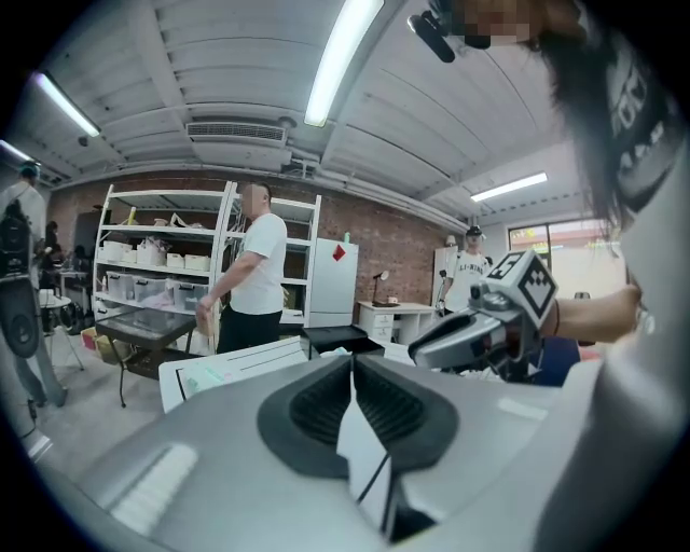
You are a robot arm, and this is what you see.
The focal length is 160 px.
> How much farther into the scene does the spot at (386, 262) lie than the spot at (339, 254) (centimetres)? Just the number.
100
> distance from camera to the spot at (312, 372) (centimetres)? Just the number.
7
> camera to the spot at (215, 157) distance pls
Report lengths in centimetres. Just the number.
160
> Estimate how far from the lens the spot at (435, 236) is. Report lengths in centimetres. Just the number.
341
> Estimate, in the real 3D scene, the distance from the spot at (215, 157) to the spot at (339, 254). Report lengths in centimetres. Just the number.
229
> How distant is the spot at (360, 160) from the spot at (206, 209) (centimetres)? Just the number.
241
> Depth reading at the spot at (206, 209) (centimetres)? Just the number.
179
